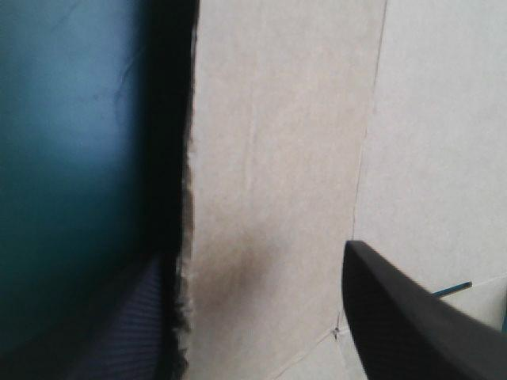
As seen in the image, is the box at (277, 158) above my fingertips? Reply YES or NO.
YES.
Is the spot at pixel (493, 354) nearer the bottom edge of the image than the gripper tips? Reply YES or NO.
YES.
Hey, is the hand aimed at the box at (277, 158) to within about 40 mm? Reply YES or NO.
YES.
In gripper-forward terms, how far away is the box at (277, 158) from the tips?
25 mm.
